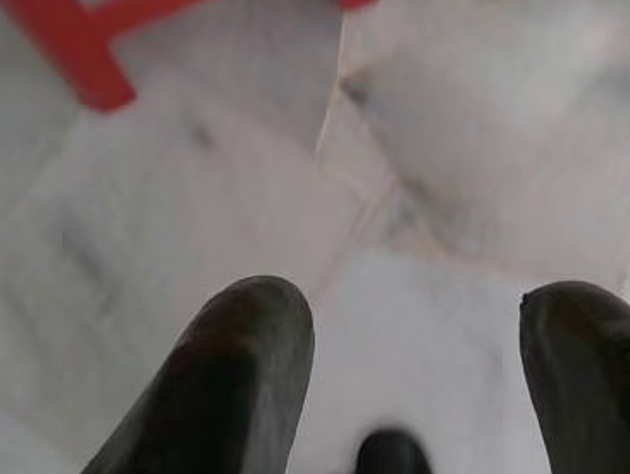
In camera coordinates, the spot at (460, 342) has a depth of 61.0 cm.
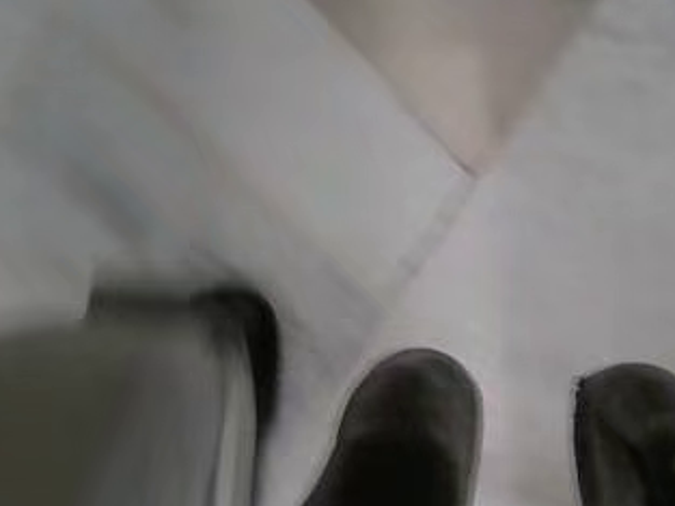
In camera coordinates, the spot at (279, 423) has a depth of 62.1 cm.
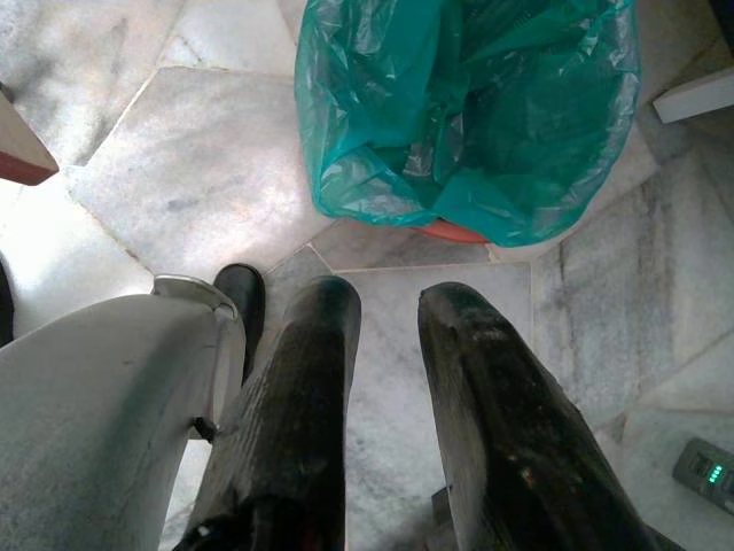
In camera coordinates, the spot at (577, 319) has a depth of 68.9 cm.
